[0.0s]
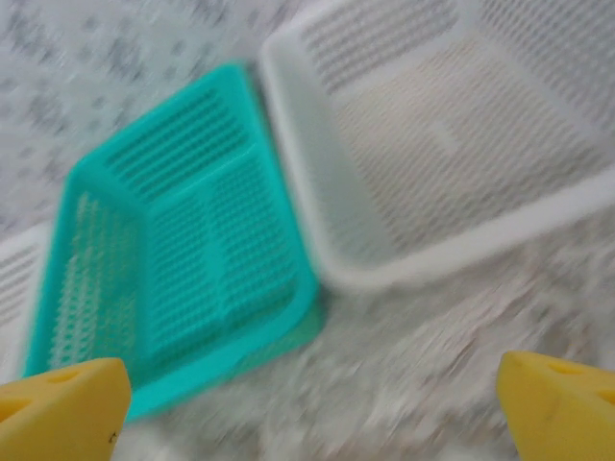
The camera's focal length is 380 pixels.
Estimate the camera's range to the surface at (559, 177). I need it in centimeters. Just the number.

29.8

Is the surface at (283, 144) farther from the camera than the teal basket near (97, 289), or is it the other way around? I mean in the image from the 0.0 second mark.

teal basket near (97, 289)

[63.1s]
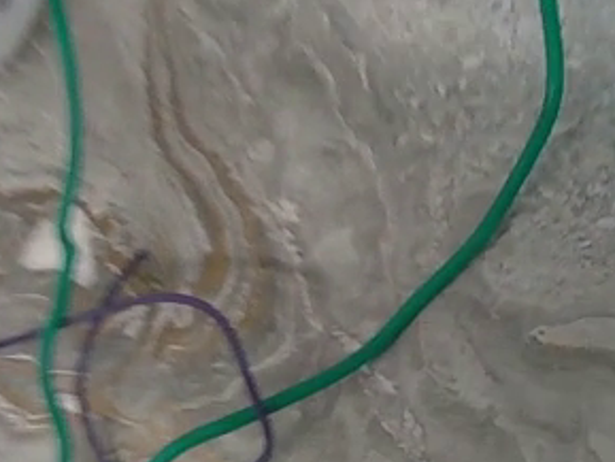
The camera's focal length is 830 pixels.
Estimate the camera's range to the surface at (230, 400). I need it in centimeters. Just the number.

17.0

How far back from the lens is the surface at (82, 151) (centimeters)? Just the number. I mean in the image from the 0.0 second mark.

47.7

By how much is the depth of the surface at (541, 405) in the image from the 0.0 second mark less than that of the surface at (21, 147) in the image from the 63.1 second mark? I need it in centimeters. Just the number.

12.9

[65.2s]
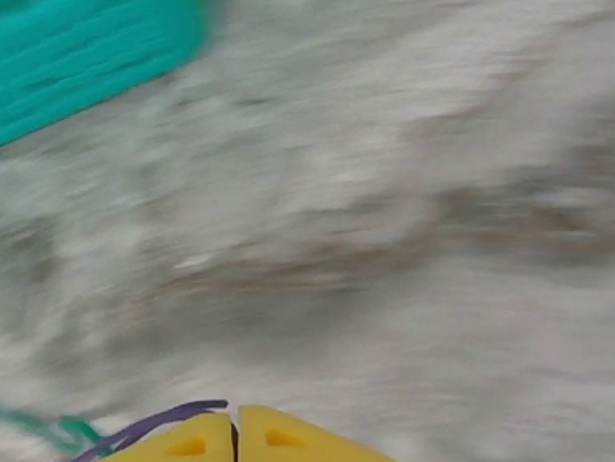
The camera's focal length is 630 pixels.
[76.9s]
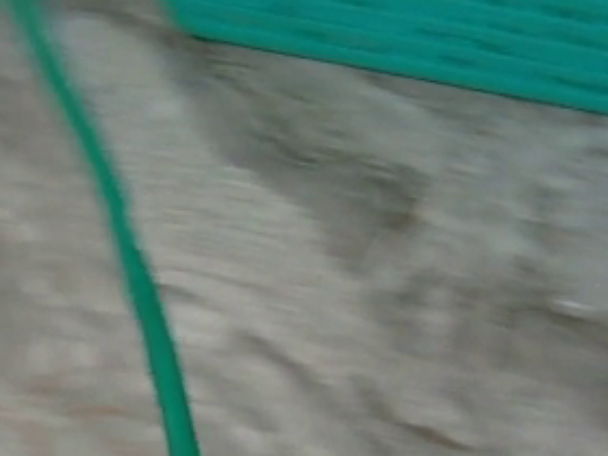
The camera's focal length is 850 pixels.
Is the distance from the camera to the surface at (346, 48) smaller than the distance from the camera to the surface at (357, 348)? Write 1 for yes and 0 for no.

0

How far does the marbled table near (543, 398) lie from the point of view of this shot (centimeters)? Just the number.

27.1

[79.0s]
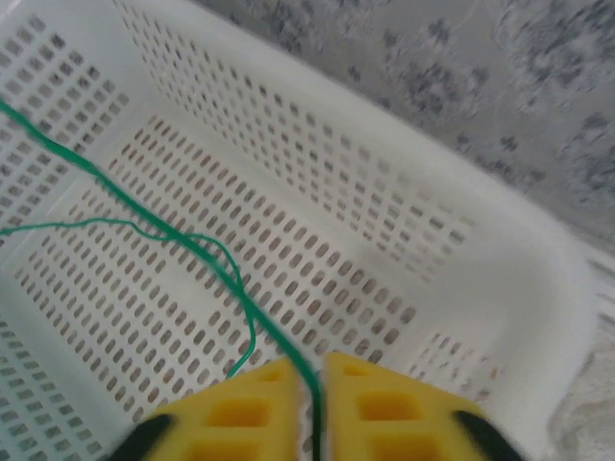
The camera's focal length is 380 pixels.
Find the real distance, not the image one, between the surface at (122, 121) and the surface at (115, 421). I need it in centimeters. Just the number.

22.1

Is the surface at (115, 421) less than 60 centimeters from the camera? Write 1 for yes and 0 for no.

1

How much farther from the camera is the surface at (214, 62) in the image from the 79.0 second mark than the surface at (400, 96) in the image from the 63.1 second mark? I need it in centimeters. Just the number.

2.6

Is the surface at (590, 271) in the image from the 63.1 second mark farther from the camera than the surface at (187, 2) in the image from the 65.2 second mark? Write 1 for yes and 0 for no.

0

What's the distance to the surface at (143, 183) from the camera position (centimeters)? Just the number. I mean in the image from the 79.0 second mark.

28.7

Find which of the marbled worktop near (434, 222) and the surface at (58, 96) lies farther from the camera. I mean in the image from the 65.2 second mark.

surface at (58, 96)

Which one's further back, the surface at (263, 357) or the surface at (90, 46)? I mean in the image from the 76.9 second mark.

surface at (90, 46)

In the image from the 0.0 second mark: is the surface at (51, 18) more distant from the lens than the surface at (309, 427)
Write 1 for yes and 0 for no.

1

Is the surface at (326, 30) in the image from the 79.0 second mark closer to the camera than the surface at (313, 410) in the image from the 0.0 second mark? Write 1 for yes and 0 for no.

1

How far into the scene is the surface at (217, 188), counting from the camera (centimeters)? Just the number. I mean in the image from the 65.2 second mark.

22.5

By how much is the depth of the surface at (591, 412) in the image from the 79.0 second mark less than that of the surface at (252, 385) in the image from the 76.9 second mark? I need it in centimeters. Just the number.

6.6

